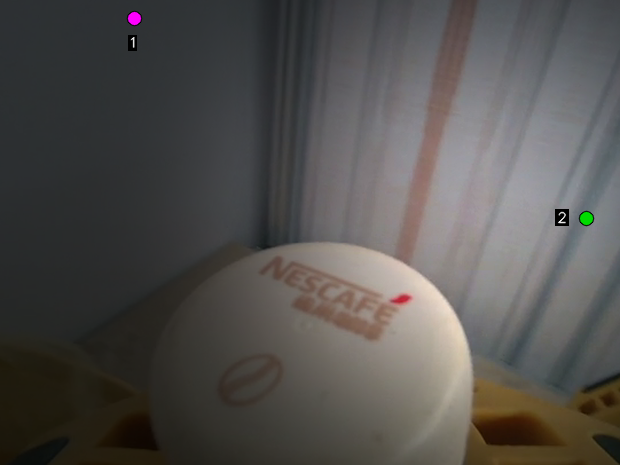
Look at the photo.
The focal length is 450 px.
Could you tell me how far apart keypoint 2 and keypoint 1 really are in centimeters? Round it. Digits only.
64
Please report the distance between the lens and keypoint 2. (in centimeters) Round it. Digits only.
58
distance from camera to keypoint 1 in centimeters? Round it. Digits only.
55
